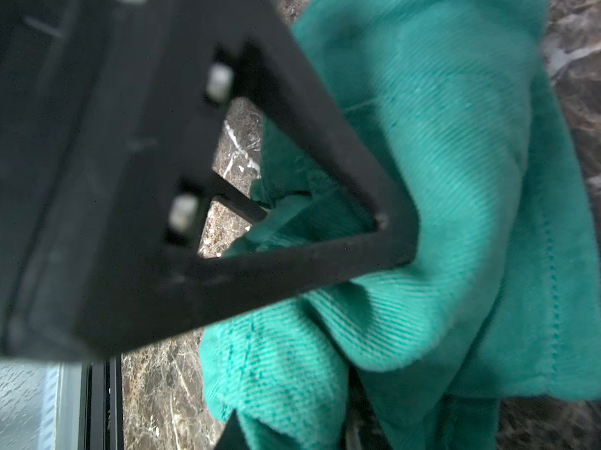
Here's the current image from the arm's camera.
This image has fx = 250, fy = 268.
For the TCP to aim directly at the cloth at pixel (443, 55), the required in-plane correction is 2 inches right and 4 inches up.
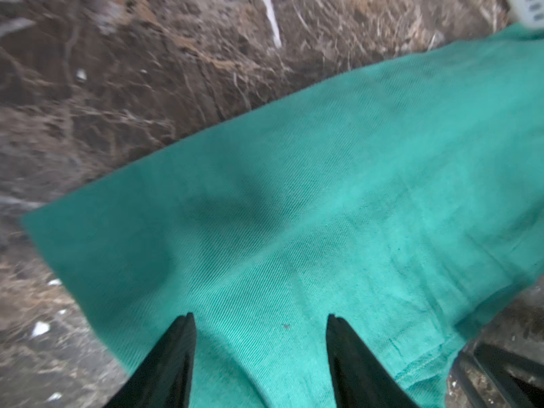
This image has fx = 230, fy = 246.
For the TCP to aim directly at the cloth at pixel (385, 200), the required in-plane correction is 3 inches right and 1 inch up.
